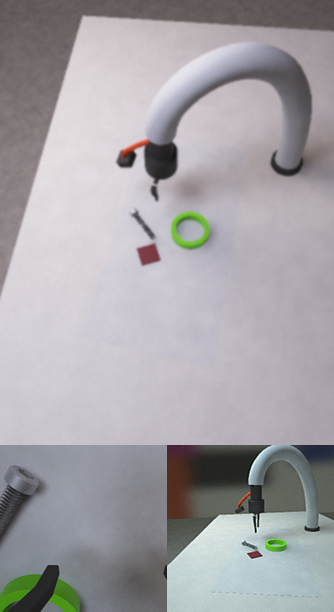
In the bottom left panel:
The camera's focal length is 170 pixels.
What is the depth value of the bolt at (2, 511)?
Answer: The bolt at (2, 511) sits about 14.7 cm away.
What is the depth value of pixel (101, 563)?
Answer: Pixel (101, 563) sits about 18.9 cm away.
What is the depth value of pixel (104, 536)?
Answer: Pixel (104, 536) sits about 17.5 cm away.
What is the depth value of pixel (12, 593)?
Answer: Pixel (12, 593) sits about 17.9 cm away.
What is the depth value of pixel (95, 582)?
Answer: Pixel (95, 582) sits about 20.1 cm away.
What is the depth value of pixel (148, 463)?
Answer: Pixel (148, 463) sits about 14.3 cm away.
